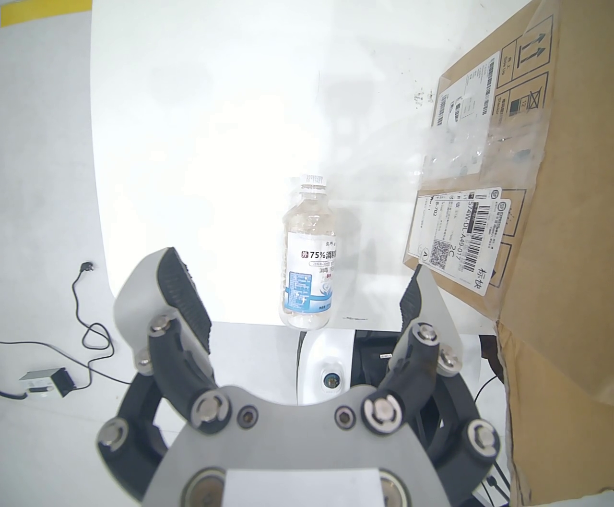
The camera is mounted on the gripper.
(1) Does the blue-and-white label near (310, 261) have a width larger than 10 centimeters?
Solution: no
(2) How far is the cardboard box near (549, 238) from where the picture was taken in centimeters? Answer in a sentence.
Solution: The distance between the lens and the cardboard box near (549, 238) is 12.0 centimeters.
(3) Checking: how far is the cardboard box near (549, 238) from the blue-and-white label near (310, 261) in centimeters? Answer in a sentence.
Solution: The Euclidean distance from the cardboard box near (549, 238) to the blue-and-white label near (310, 261) measures 18.2 centimeters.
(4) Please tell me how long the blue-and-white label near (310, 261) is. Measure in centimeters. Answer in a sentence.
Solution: Along its longest axis, the blue-and-white label near (310, 261) measures 8.7 centimeters.
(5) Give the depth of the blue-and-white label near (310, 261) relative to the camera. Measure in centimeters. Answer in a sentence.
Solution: The camera's distance to the blue-and-white label near (310, 261) comes out to 24.7 centimeters.
